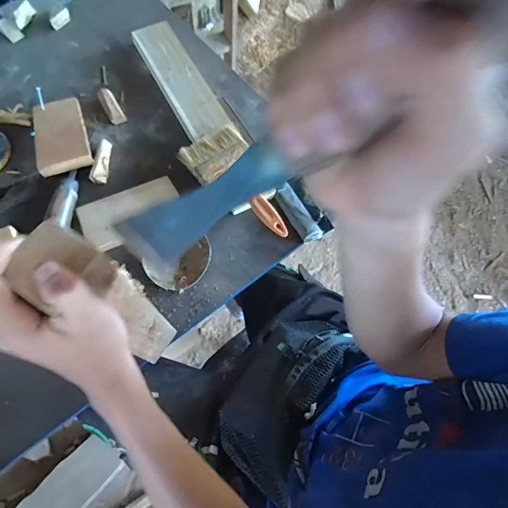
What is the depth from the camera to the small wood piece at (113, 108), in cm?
57.9
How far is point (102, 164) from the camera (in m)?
0.531
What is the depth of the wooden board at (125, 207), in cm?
50.0
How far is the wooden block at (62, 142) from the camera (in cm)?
54.3
